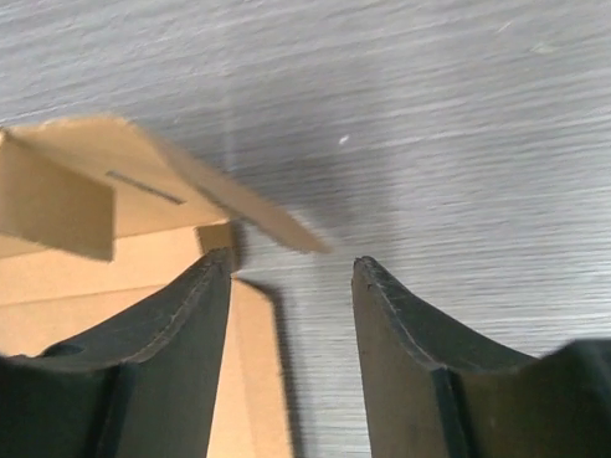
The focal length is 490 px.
the box @ (24,188) depth: 130 millimetres
estimated depth of the spot at (548,241): 209 millimetres
the spot at (404,442) distance from viewpoint: 83 millimetres
camera-to-spot at (8,60) distance: 291 millimetres
front-most of the spot at (204,408), the spot at (148,6): The spot at (204,408)
the spot at (128,224) depth estimate: 233 millimetres
estimated depth of the spot at (121,453): 65 millimetres
